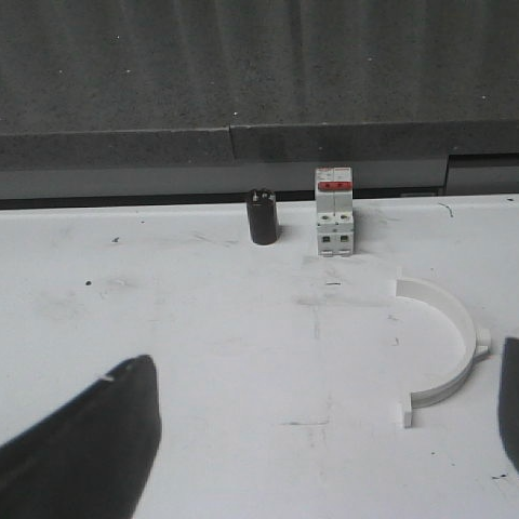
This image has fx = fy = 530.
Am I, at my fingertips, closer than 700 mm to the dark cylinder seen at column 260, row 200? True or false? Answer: True
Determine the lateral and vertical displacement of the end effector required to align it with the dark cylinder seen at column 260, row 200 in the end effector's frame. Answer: Left by 66 mm and down by 66 mm
